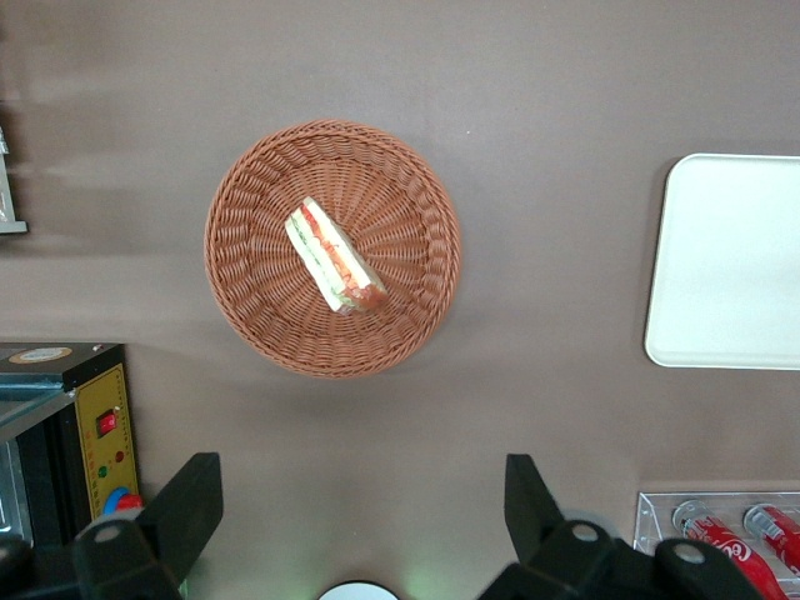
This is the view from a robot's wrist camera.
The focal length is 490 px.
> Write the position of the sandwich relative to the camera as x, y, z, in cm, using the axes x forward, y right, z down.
51.1, -7.5, -5.4
